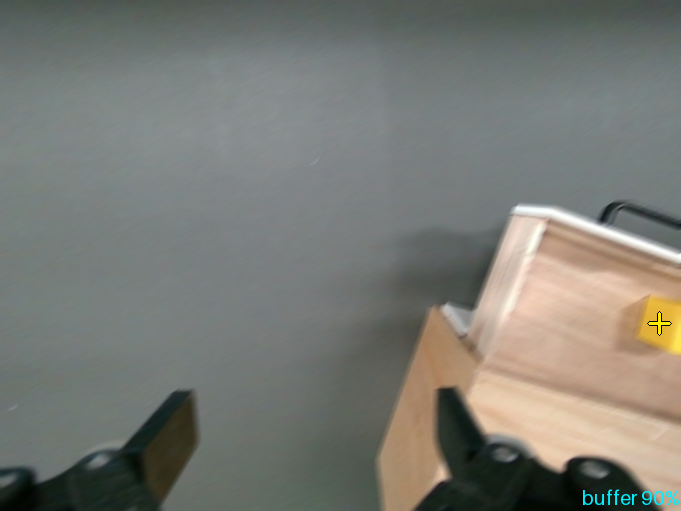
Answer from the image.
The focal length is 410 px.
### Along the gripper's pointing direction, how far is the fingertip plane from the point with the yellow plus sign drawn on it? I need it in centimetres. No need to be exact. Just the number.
28

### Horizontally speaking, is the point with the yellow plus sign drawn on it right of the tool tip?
Yes

